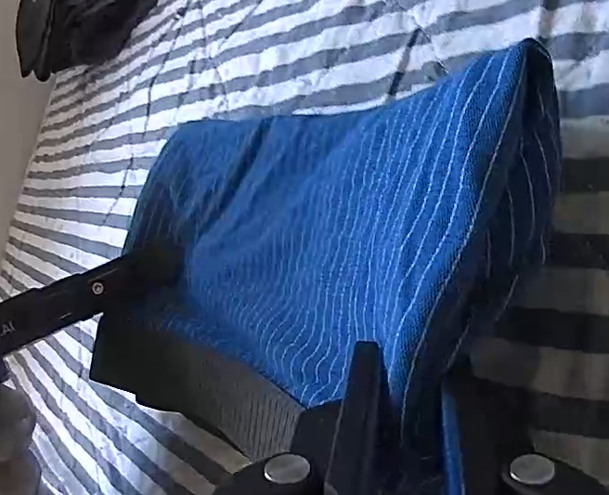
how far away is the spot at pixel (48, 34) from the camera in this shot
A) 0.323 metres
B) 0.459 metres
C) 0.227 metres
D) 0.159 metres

B)

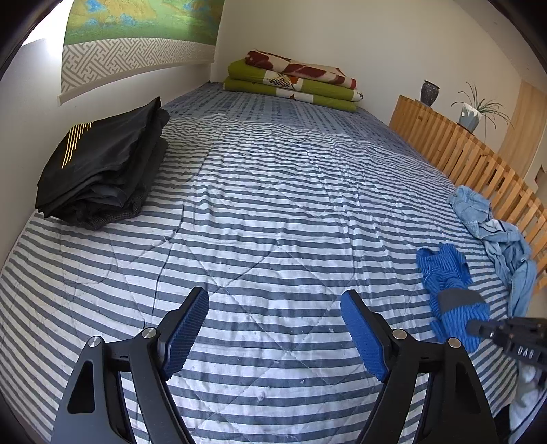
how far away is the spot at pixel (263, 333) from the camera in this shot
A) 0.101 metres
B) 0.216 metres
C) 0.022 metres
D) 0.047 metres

B)

